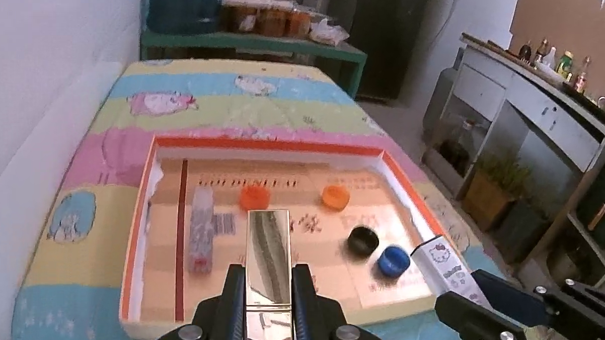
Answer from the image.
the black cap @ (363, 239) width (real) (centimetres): 3.0
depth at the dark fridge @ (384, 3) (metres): 1.722
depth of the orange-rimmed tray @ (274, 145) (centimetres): 37.3
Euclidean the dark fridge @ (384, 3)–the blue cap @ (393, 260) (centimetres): 209.6
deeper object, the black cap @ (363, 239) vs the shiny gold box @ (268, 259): black cap
